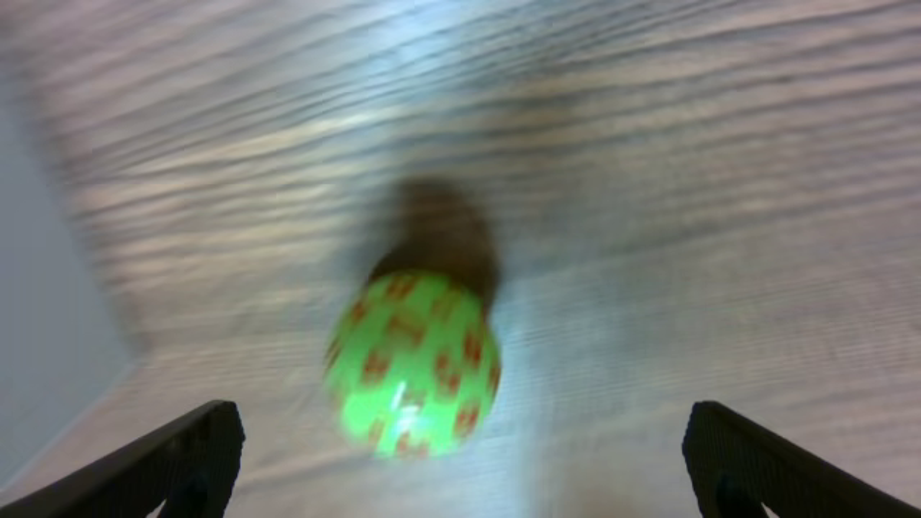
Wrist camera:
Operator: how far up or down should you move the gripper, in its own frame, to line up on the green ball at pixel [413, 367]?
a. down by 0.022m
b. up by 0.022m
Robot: a
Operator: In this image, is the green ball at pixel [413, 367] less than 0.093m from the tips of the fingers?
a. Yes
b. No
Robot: a
